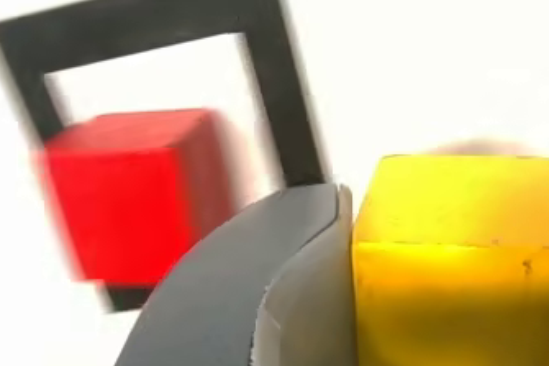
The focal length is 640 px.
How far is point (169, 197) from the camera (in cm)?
16.9
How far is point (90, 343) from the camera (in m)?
0.246
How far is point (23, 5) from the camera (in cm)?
18.9
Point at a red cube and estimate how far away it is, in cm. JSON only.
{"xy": [138, 179], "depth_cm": 16.8}
